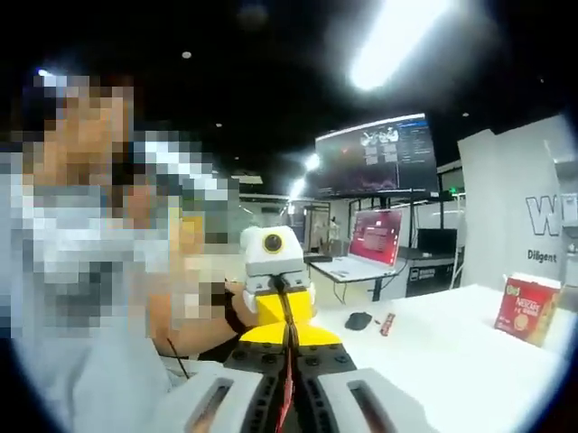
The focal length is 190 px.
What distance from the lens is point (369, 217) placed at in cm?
84.6

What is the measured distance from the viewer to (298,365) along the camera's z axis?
0.065m

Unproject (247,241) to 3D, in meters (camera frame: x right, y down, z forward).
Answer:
(-0.059, 0.012, 0.259)

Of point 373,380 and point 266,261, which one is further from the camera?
point 266,261

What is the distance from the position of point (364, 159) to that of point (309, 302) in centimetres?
76.3

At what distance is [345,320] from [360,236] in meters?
0.471

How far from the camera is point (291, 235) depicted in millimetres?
260

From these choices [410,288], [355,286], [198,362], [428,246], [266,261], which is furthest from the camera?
[428,246]

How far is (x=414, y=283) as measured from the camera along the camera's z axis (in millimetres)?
1953

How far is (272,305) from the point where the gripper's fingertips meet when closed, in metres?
0.041

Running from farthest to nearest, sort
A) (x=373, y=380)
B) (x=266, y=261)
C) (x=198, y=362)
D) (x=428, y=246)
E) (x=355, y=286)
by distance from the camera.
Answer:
(x=428, y=246) > (x=355, y=286) > (x=198, y=362) > (x=266, y=261) > (x=373, y=380)

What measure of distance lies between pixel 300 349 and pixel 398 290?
8.066 ft

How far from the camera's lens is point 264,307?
0.518ft

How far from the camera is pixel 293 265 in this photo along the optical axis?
0.842 ft

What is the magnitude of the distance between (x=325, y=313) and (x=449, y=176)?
3.937 meters

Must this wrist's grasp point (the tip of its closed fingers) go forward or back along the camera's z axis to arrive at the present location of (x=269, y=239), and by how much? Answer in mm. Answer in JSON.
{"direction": "forward", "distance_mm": 128}

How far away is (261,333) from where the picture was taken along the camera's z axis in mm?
92

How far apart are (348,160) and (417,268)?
189.5 cm

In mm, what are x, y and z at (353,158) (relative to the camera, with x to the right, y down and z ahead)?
(290, -339, 794)

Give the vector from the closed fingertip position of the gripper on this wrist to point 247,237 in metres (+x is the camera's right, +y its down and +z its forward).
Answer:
(-0.069, -0.048, 0.133)

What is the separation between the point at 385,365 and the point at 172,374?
45.0cm

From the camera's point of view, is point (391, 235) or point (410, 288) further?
point (410, 288)

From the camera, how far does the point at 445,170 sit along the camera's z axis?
273.0 centimetres

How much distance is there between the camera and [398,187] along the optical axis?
647 mm

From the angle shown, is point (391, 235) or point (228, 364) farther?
point (391, 235)

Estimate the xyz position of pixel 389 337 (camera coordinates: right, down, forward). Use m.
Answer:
(0.265, 0.281, 0.403)

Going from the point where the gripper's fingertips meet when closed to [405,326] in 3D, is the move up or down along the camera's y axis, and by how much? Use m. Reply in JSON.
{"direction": "down", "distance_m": 0.230}
